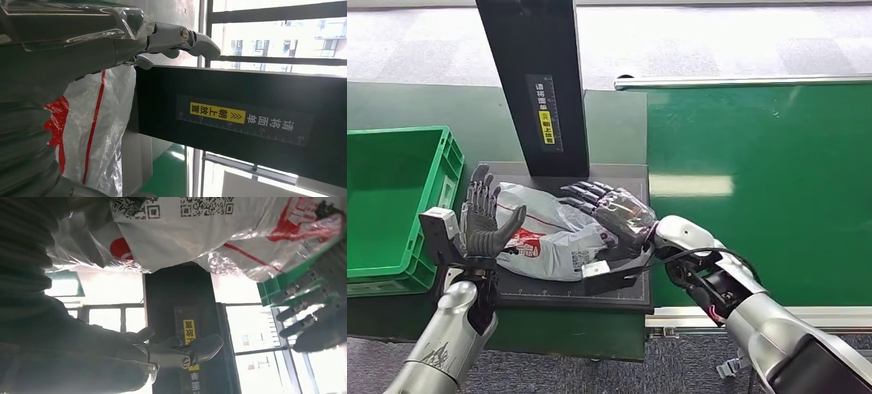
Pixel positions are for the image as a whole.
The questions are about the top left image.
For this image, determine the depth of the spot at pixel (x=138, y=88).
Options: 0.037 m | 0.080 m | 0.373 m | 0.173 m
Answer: 0.373 m
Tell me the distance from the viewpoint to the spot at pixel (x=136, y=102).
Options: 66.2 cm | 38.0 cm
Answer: 38.0 cm
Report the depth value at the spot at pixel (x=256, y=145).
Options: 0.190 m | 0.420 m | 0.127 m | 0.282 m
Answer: 0.282 m
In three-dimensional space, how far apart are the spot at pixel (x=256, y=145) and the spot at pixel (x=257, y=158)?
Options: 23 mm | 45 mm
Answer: 23 mm
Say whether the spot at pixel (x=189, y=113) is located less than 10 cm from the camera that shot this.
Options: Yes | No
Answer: No
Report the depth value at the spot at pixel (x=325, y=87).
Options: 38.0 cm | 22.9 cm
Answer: 22.9 cm
